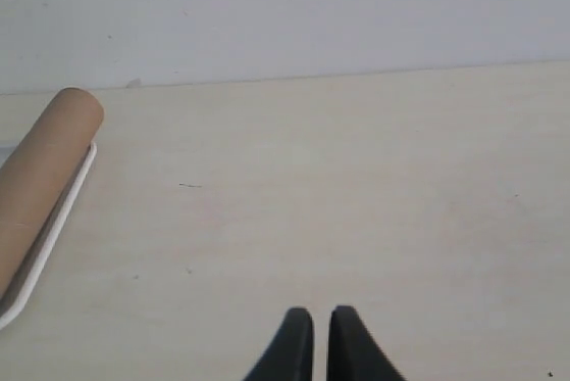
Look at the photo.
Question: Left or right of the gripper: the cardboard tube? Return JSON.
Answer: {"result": "left"}

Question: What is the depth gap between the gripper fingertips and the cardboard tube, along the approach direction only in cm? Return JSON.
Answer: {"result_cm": 31.1}

